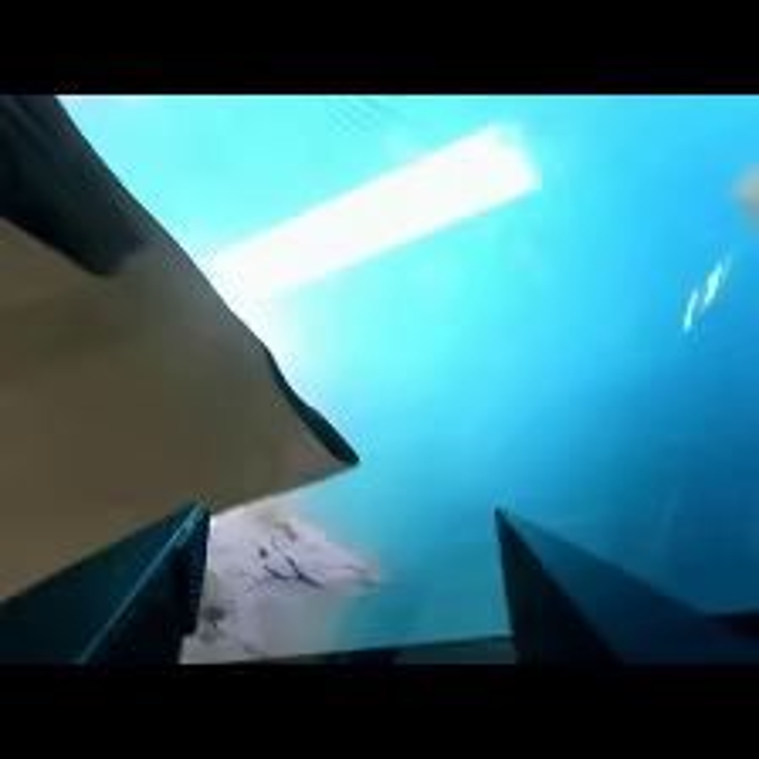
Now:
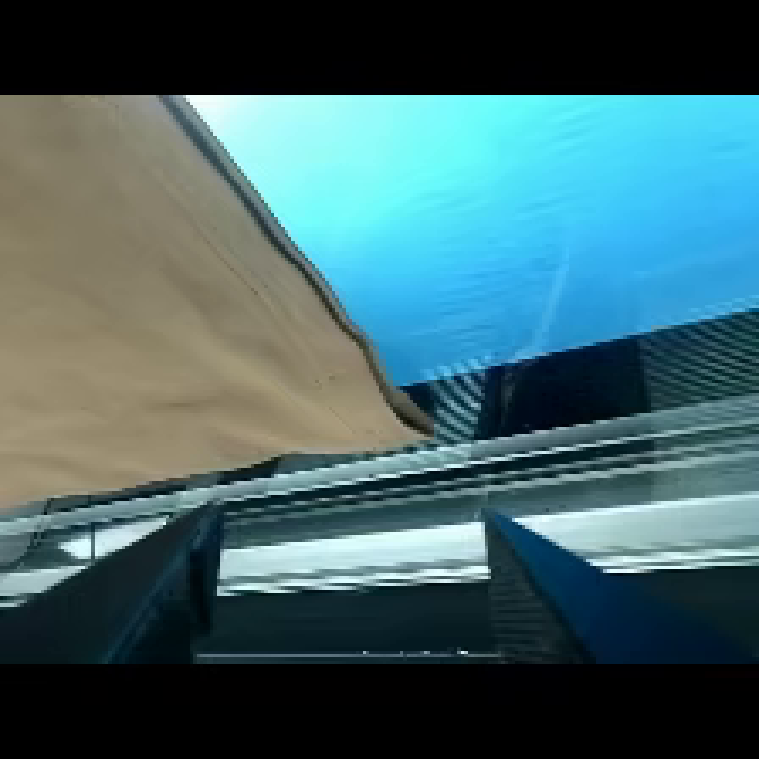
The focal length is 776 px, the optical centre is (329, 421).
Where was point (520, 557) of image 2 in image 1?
on the gripper
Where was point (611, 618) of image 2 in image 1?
on the gripper
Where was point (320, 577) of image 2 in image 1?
out of view
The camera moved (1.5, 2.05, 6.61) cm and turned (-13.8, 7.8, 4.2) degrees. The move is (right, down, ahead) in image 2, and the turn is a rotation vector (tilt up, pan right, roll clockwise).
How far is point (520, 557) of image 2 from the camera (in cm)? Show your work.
Same point in image 1: it moves with the camera, so can't triangulate
Depth ≈ 14.0 cm
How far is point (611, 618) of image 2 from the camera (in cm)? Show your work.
Same point in image 1: it moves with the camera, so can't triangulate
Depth ≈ 11.2 cm
